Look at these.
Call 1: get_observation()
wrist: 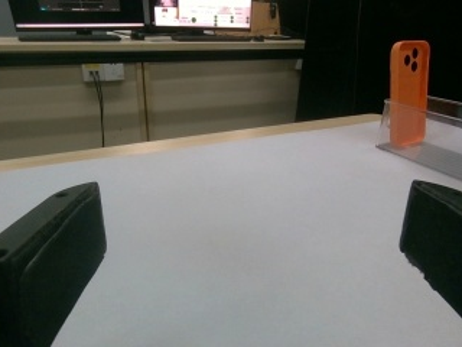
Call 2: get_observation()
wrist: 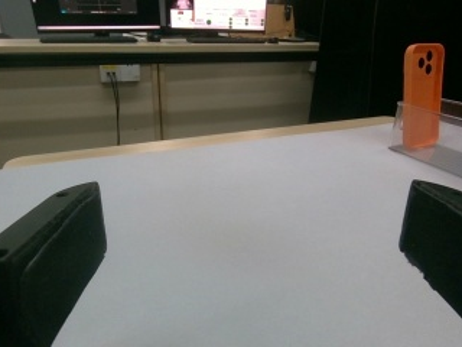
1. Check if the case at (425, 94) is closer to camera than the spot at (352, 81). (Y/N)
Y.
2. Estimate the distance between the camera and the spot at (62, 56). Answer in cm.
122.8cm.
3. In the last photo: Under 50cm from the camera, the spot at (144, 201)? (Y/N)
Y.
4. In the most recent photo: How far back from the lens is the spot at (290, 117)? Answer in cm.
193.7cm.
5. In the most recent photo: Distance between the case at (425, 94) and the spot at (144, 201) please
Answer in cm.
44.5cm.
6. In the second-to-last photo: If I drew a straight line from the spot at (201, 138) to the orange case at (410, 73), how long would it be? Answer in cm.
34.7cm.
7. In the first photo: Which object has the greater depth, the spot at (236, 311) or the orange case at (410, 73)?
The orange case at (410, 73).
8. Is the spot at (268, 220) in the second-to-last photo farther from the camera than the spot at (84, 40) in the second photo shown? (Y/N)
N.
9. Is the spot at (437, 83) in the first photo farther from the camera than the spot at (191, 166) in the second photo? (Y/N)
Y.
